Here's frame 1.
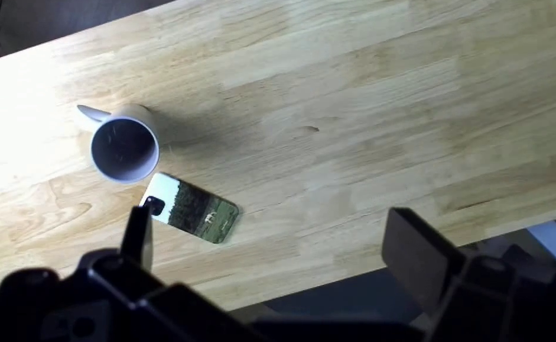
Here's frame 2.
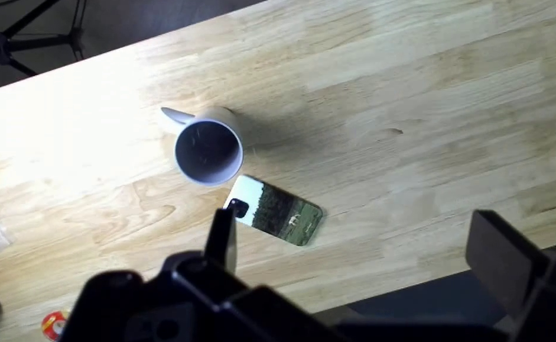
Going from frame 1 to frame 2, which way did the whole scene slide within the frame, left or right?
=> right
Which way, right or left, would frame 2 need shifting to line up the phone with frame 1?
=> left
